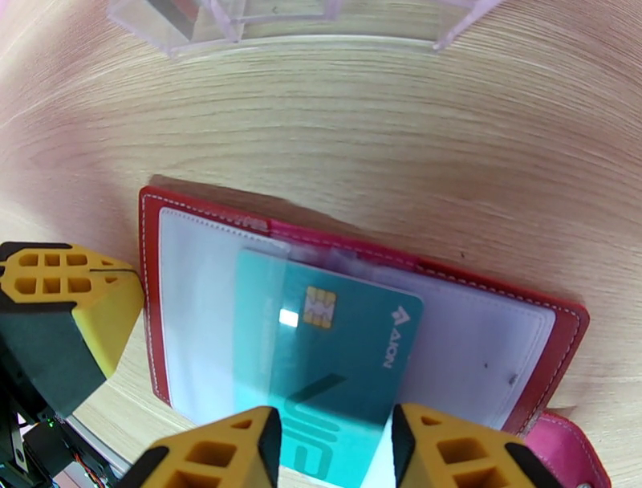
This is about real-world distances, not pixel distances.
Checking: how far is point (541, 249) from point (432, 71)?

0.06 metres

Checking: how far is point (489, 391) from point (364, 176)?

0.07 metres

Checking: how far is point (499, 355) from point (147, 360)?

0.15 metres

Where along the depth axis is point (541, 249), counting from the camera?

0.08 metres

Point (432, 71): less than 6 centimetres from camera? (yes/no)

no

